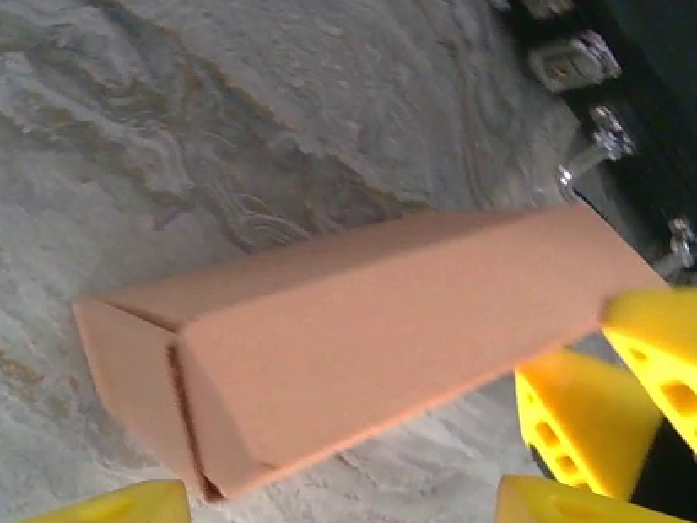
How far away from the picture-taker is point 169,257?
24.9cm

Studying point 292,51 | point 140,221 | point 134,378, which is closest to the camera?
point 134,378

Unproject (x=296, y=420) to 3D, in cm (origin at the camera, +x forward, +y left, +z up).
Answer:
(13.9, 1.1, -3.4)

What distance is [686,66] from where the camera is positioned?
32.7 centimetres

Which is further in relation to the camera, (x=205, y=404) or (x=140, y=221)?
(x=140, y=221)

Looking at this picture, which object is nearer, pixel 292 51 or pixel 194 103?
pixel 194 103

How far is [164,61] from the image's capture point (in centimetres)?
24.6

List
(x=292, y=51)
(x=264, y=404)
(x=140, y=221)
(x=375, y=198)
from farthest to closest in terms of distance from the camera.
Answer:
(x=375, y=198)
(x=292, y=51)
(x=140, y=221)
(x=264, y=404)

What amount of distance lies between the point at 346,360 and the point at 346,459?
0.158m

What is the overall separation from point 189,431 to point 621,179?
326mm

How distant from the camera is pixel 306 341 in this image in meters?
0.154

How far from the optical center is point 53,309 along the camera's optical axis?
0.742 feet

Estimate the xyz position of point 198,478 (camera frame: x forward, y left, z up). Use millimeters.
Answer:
(154, 35, -51)

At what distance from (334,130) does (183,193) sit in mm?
75

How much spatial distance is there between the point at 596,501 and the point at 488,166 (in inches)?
10.89

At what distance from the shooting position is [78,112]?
0.229 meters

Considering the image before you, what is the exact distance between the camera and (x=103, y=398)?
0.760ft

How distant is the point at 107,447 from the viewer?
0.238 meters

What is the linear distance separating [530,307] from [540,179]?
197 mm

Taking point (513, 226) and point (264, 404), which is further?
point (513, 226)

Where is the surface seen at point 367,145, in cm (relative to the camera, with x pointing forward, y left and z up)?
(30.0, -0.8, 5.2)

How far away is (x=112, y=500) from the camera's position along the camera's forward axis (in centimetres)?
8.2

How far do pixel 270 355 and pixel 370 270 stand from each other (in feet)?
0.133
